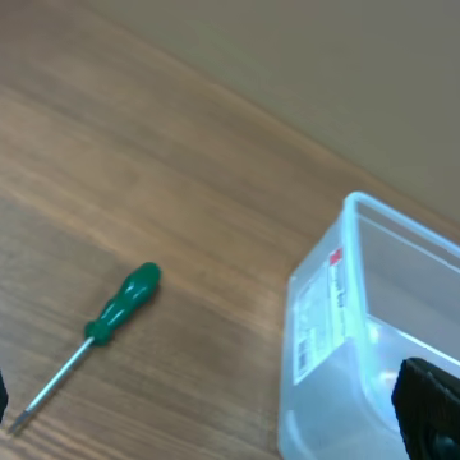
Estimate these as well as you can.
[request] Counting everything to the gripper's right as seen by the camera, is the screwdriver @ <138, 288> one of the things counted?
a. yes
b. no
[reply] b. no
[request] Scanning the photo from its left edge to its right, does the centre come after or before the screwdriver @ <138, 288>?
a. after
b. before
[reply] a. after
